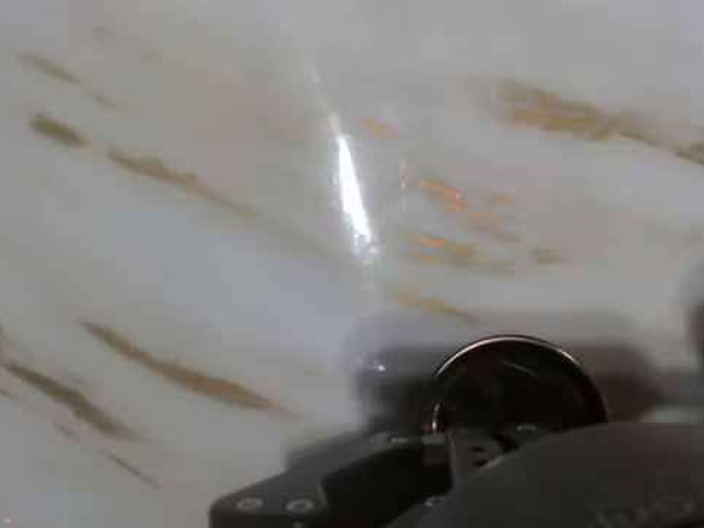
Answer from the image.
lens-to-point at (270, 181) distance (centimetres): 22.4
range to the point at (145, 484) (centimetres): 22.4
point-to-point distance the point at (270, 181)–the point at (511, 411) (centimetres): 10.8
